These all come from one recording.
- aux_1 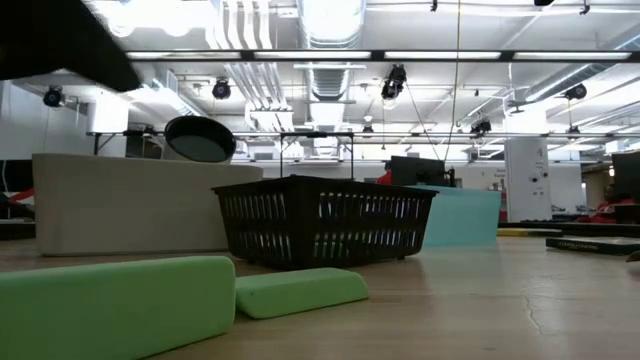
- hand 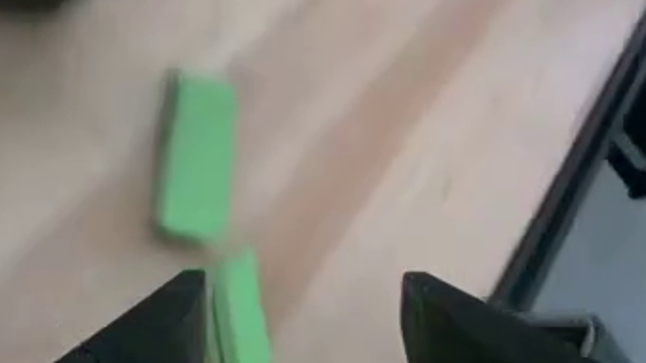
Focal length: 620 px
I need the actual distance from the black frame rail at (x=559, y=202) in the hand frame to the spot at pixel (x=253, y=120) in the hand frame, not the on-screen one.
My estimate is 16.0 centimeters.

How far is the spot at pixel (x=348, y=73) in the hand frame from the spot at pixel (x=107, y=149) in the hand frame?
Estimated: 10.5 centimeters.

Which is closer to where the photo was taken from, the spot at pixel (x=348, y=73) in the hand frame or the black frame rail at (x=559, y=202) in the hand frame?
The spot at pixel (x=348, y=73) in the hand frame is nearer the lens.

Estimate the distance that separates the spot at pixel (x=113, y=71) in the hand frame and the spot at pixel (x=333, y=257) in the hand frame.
Around 10.0 centimeters, point to point.

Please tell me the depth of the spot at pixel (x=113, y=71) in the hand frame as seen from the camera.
19.4 centimeters or so.

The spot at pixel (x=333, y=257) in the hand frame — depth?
22.5 centimeters, roughly.

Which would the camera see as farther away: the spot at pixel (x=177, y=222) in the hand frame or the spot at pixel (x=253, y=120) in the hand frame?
That's the spot at pixel (x=253, y=120) in the hand frame.

